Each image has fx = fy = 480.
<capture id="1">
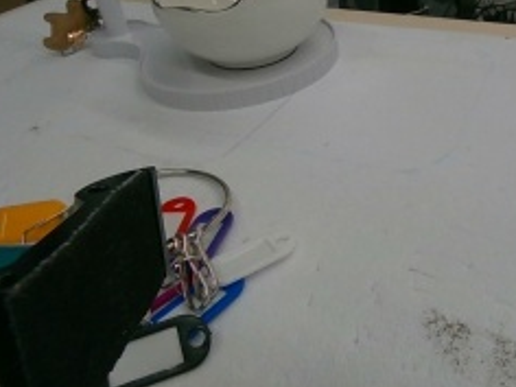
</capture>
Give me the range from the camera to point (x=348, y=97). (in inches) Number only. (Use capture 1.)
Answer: 13.2
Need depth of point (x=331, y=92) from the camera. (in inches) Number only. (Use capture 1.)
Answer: 13.6
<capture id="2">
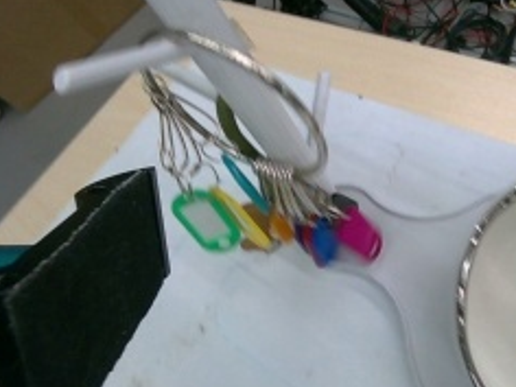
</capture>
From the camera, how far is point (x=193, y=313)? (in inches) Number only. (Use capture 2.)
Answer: 13.7
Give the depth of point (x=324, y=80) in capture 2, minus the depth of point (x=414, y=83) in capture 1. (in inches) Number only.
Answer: -3.1
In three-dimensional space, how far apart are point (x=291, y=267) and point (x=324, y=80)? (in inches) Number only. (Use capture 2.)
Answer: 5.4
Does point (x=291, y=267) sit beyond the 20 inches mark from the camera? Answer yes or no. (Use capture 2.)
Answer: no
